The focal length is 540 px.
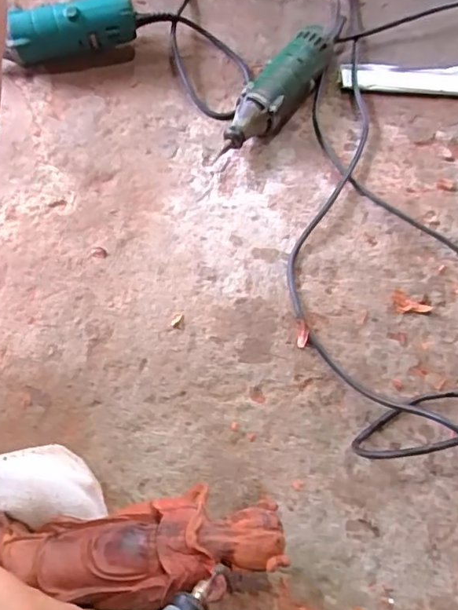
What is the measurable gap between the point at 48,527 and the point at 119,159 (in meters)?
0.408

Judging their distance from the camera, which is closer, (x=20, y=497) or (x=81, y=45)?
(x=20, y=497)

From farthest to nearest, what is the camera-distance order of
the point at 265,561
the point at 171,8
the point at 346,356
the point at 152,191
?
the point at 171,8 → the point at 152,191 → the point at 346,356 → the point at 265,561

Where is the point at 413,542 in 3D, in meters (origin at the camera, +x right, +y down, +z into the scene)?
(0.154, 0.198, 0.437)

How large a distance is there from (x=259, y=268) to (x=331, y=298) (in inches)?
3.15

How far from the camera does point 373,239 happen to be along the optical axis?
587mm

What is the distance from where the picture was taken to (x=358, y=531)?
44.1 cm

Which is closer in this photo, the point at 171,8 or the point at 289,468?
the point at 289,468

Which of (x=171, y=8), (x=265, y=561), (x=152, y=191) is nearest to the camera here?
(x=265, y=561)

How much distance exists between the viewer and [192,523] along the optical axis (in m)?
0.376

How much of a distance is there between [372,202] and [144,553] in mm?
432

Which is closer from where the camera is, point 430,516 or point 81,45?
point 430,516

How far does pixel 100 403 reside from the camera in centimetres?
49.3

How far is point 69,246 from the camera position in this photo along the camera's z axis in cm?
56.7

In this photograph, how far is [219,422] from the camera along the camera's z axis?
48.7cm

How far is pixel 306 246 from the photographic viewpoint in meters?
0.577

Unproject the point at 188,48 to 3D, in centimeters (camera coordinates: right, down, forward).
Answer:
(-5.2, -32.5, 70.3)

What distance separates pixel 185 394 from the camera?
1.634ft

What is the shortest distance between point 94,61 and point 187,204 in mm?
231

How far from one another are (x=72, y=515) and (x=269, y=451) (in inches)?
6.88

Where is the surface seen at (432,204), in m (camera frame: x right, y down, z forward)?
(0.229, -0.112, 0.613)

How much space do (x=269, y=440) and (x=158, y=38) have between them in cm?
51.9

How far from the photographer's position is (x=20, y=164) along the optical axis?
2.002ft
